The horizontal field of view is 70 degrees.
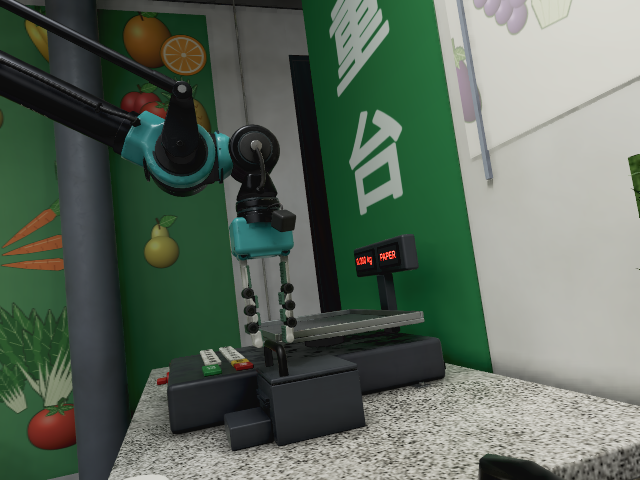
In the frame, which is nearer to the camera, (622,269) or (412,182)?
(622,269)

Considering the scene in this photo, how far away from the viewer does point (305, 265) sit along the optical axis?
8.328ft

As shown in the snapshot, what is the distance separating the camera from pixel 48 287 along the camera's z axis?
2.153 meters

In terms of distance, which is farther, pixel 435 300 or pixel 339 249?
pixel 339 249

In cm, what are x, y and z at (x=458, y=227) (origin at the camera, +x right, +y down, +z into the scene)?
(27.5, -2.5, 91.2)

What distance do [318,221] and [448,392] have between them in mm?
1916

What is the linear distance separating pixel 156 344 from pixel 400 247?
5.721ft

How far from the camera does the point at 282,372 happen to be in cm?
59.1

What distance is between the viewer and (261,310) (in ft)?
7.990

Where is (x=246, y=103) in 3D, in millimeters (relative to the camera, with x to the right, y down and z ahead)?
(-410, -761, 2562)

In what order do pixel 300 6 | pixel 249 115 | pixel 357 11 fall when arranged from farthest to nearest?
pixel 300 6 → pixel 249 115 → pixel 357 11

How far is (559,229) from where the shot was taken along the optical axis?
26.63 inches

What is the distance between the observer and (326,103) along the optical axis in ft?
5.142

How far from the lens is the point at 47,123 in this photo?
2244 millimetres

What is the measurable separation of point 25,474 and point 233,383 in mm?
1945

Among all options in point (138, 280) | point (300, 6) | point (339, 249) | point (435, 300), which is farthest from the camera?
point (300, 6)

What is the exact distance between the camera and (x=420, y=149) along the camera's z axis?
1.021m

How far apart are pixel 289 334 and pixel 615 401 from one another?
1.407 ft

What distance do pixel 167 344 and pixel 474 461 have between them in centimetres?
204.9

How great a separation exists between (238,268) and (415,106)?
1609 mm

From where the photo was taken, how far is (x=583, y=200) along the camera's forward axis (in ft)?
2.076

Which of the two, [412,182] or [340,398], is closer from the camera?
[340,398]

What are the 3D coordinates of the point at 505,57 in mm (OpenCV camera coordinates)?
(301, -296, 746)
